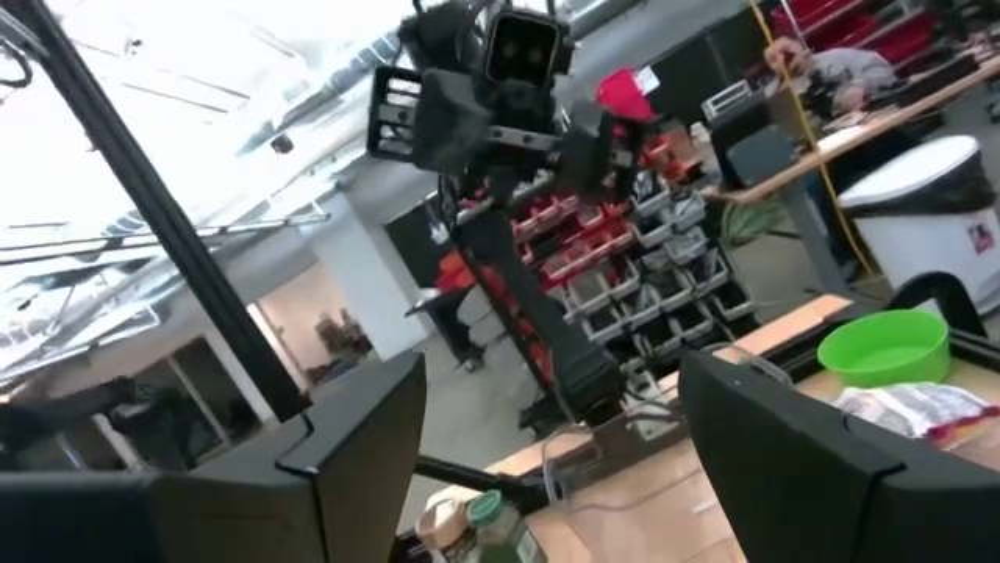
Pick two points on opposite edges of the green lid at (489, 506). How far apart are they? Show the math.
Physical size ≈ 4.2 cm
Opposite edges: (467, 518), (502, 500)
Size in the image = √((502 - 467)² + (518 - 500)²) = 39 px
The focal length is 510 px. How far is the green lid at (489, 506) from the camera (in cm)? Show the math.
Depth = focal length × physical size / size in the image = 510 × 4.2 / 39 = 54.9 cm
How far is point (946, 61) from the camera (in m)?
2.102
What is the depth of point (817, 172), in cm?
228.1
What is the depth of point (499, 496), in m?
0.551
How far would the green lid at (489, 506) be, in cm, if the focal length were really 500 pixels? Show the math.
Depth = focal length × physical size / size in the image = 500 × 4.2 / 39 = 53.8 cm
